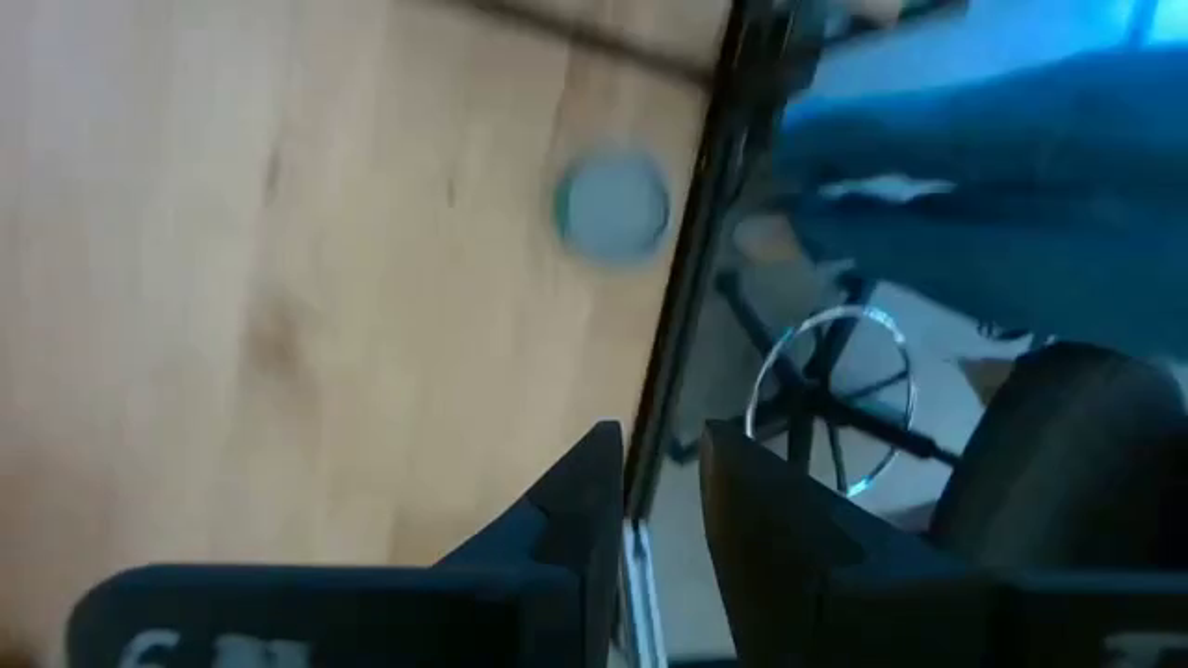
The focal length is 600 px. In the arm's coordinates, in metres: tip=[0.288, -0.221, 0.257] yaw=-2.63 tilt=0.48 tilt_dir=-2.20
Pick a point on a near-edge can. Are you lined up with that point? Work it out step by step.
Near-edge can: pixel (613, 201)
Spot straight below the gripper: (425, 309)
Offset right in the picture ≈ 0.114 m
Offset up in the picture ≈ 0.062 m
Picture right, in the arm's axes = (cos(yaw), sin(yaw)) = (cos(-2.63), sin(-2.63)) = (-0.872, -0.490)
Picture up, in the arm's axes = (-sin(yaw), cos(yaw)) = (0.490, -0.872)
Move = offset right · picture right + offset up · picture up = 0.114 · (-0.872, -0.490) + 0.062 · (0.490, -0.872) = (-0.069, -0.110) m
Goal = tip + move = (0.288, -0.221) + (-0.069, -0.110) = (0.219, -0.331) m
Distance to move = √((-0.069)² + (-0.110)²) = 0.130 m
Lined up (within 0.02 m)? 0.130 ≥ 0.02, so no
